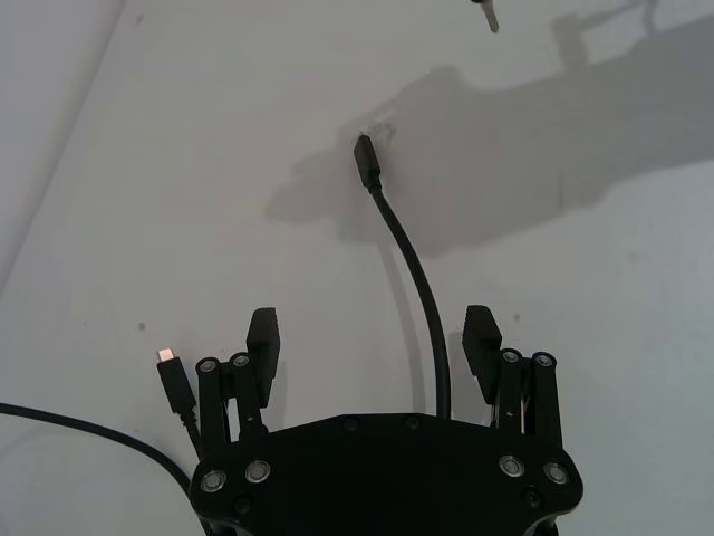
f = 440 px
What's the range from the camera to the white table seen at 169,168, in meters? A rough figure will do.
0.36m
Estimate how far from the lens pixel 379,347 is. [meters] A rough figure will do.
0.24m
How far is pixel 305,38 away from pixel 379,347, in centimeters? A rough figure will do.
26cm
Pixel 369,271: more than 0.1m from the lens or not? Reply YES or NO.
YES
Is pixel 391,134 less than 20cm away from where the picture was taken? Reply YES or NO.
NO
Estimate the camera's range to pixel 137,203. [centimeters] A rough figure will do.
35cm
